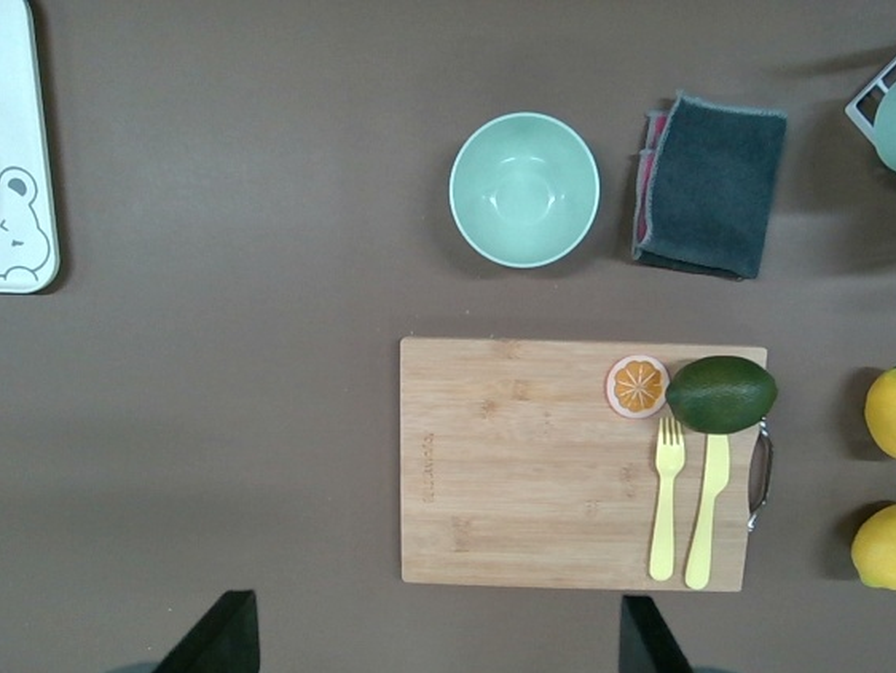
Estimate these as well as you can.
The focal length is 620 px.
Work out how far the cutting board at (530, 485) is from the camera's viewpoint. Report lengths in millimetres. 578
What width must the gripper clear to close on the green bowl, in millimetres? 120
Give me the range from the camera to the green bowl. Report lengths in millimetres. 529
